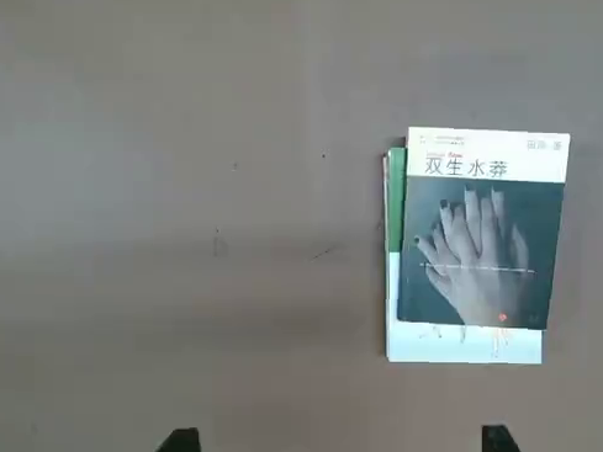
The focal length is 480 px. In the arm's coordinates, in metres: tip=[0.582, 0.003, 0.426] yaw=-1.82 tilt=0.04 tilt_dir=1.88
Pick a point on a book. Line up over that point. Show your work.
Book: at (484, 242)
Where the gripper would land: (377, 259)
Offset right in the picture ≈ 0.116 m
Offset up in the picture ≈ 0.024 m
Picture right, in the arm's axes = (cos(yaw), sin(yaw)) = (cos(-1.82), sin(-1.82)) = (-0.247, -0.969)
Picture up, in the arm's axes = (-sin(yaw), cos(yaw)) = (0.969, -0.247)
Move = offset right · picture right + offset up · picture up = 0.116 · (-0.247, -0.969) + 0.024 · (0.969, -0.247) = (-0.005, -0.118) m
Target = tip + move = (0.582, 0.003) + (-0.005, -0.118) = (0.577, -0.115) m
Length of the move = √((-0.005)² + (-0.118)²) = 0.118 m
Lined up already (within 0.02 m)? 0.118 ≥ 0.02, so no
